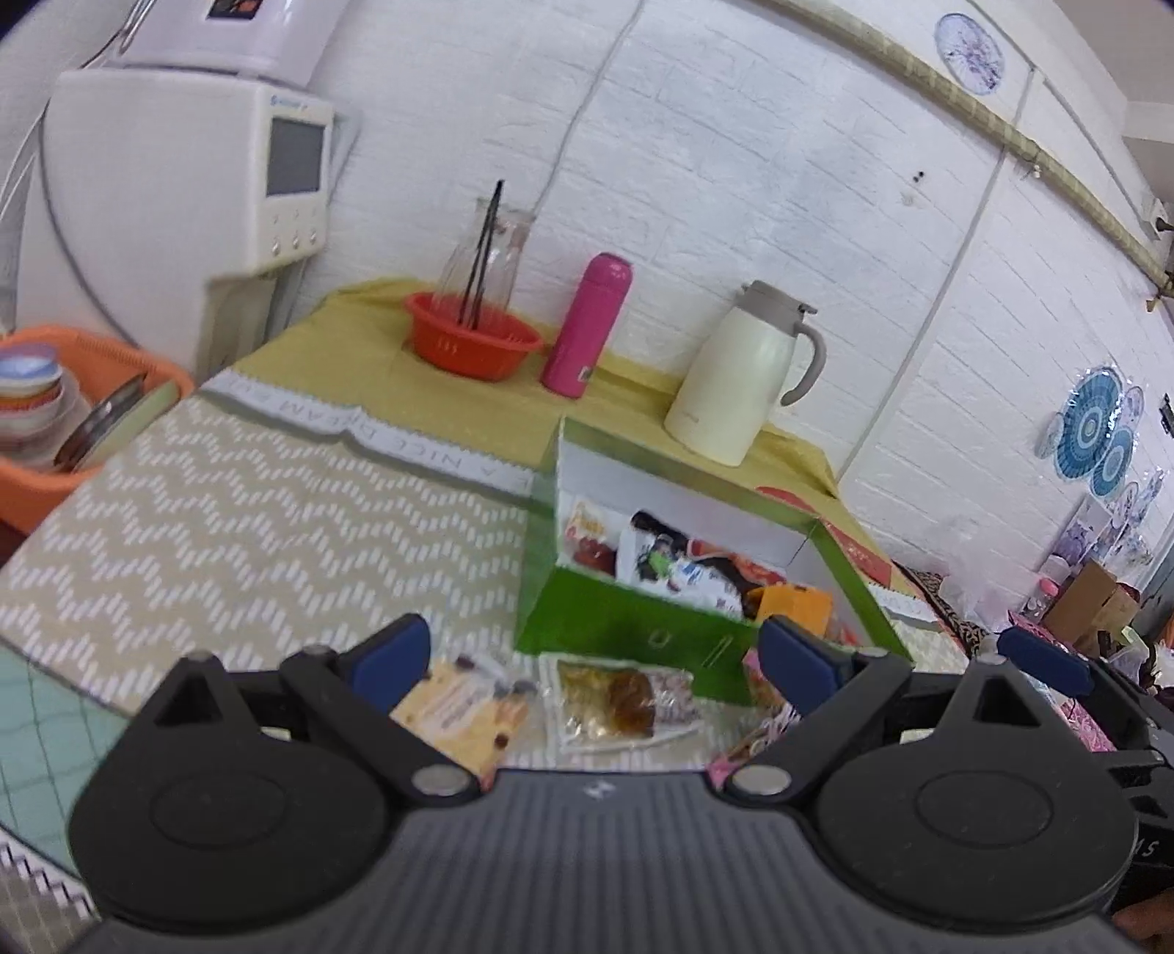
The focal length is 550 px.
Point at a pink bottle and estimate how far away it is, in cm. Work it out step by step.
Location: (605, 282)
Edge pixels: (559, 393), (617, 256)
Size in pixels = √((617 − 559)² + (393 − 256)²) = 149 px
Physical size ≈ 19.9 cm
Distance = focal length × physical size ÷ size in pixels = 550 × 19.9 ÷ 149 = 73.5 cm
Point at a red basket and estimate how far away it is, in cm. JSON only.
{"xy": [483, 356], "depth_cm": 60.9}
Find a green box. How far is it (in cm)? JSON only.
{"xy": [572, 607], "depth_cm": 28.6}
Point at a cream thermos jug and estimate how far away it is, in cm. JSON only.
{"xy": [735, 379], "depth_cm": 72.4}
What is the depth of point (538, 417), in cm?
62.4
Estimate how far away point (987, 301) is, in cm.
80.5
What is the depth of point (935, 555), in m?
1.087
